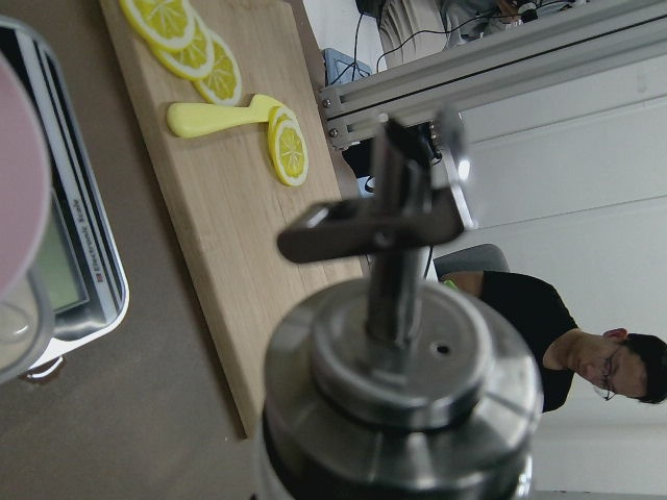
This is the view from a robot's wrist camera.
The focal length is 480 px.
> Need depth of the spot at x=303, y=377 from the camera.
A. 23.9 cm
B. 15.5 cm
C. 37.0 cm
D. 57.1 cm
B
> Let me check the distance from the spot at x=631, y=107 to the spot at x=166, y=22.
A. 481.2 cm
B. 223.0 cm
B
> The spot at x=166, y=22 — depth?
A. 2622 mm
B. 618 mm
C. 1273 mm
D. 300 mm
D
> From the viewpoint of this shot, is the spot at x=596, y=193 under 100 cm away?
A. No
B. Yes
A
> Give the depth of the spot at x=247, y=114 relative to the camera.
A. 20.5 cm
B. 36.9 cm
B
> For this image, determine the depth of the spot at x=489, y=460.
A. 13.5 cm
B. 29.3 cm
A
